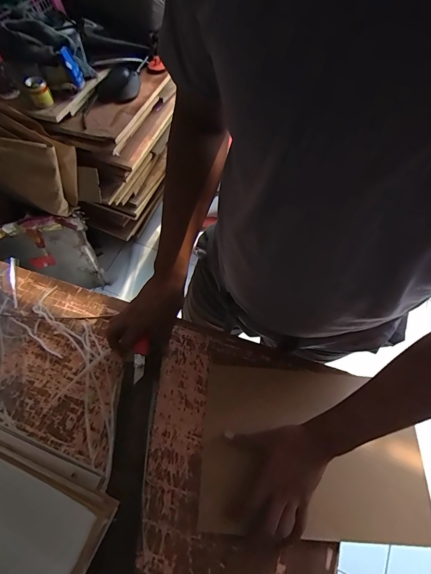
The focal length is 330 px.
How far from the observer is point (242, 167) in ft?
1.057

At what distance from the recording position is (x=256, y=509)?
0.444 meters

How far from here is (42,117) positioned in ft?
3.303

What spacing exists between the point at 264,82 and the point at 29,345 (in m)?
0.542

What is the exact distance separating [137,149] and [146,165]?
17.1 cm

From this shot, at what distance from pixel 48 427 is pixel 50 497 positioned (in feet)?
0.921

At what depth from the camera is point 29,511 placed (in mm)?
261

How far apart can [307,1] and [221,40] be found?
0.262 ft

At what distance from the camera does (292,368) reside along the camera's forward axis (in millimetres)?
579

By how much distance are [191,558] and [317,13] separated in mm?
632

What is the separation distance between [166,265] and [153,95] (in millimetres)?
862

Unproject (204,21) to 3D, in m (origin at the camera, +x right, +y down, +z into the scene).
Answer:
(-0.008, -0.205, 0.255)

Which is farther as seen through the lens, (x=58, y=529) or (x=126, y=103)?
(x=126, y=103)

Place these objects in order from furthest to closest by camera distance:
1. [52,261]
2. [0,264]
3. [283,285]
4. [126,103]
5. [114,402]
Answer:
[52,261] → [126,103] → [0,264] → [114,402] → [283,285]

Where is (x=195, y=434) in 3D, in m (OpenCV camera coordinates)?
(-0.031, 0.232, 0.518)

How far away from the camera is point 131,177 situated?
1234mm

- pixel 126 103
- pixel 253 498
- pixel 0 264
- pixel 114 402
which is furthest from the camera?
pixel 126 103

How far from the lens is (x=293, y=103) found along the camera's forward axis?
307 mm

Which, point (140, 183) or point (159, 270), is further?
point (140, 183)

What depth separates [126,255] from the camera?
5.671 ft

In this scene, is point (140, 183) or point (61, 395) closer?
point (61, 395)

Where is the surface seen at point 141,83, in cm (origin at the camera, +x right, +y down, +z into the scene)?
(-24.8, -68.2, 110.5)

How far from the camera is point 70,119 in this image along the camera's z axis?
1.049 m
